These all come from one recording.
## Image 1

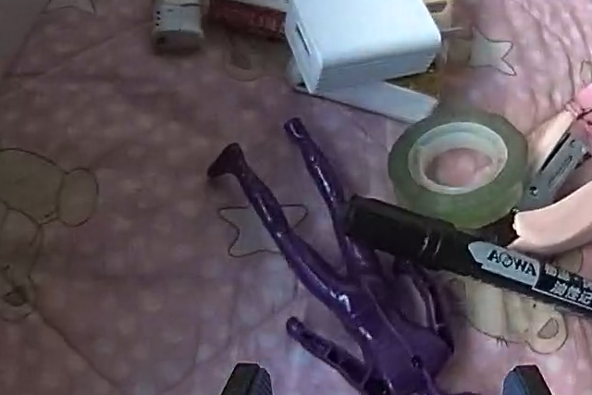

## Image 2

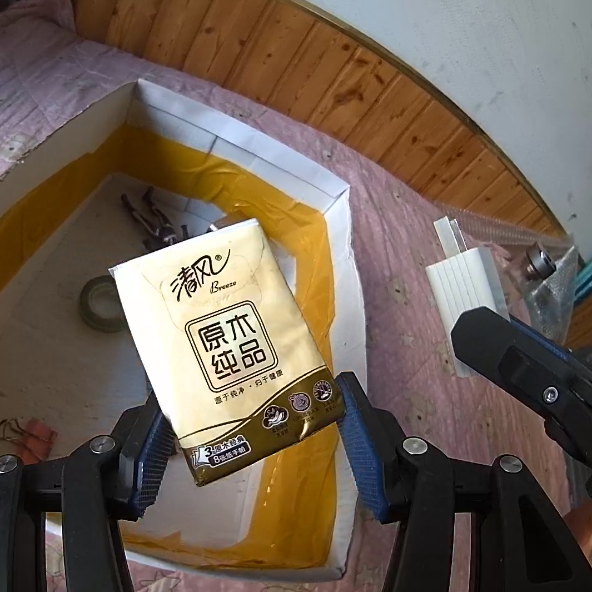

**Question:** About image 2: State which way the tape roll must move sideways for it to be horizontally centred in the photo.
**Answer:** right

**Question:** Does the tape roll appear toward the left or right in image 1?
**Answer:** right

